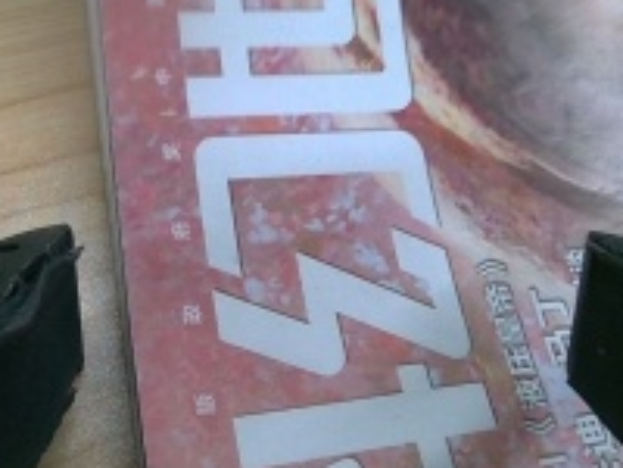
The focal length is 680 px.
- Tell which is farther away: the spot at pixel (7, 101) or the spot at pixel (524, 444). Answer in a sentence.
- My answer is the spot at pixel (7, 101).
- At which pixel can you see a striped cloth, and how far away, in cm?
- I don't see any striped cloth in this image.
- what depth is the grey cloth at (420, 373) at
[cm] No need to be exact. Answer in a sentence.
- No grey cloth in view, so I can't say.
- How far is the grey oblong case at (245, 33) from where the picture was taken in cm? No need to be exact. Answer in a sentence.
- I can't find the grey oblong case in this picture.
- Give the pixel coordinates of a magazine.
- (471, 244)
